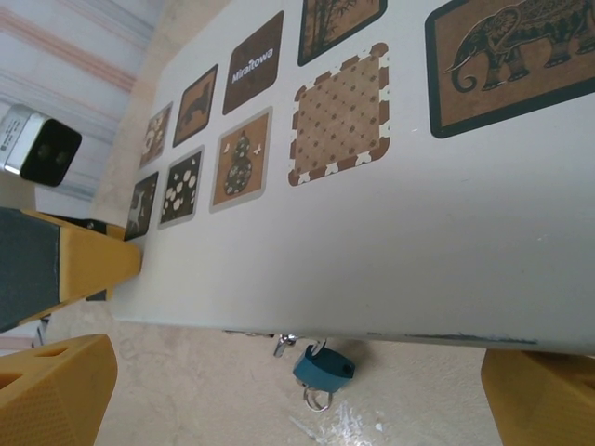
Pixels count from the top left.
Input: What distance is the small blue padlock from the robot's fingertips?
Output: 8.7 centimetres
